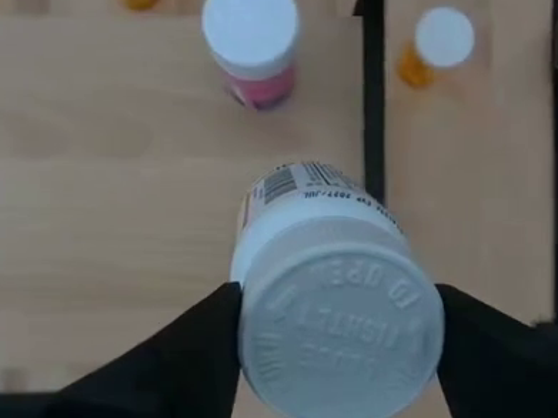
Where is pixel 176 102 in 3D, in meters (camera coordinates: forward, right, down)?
(0.266, -0.057, -0.060)

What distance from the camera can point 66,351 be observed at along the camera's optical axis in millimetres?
257

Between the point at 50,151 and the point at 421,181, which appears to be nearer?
the point at 50,151

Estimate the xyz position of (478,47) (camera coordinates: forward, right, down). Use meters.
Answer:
(0.418, 0.182, -0.147)

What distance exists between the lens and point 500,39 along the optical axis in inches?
16.48

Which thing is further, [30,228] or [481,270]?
[481,270]

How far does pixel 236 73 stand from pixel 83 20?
12.5 centimetres

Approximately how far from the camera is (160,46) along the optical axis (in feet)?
0.88

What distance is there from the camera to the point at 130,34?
26.8 centimetres

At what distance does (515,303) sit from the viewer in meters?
0.41

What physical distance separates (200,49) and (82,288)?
150 mm

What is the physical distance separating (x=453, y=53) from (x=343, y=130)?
14.8cm

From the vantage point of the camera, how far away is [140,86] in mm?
266

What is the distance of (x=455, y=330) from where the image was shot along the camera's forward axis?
88 millimetres

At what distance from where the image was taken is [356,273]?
0.09m

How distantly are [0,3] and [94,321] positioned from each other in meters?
0.32
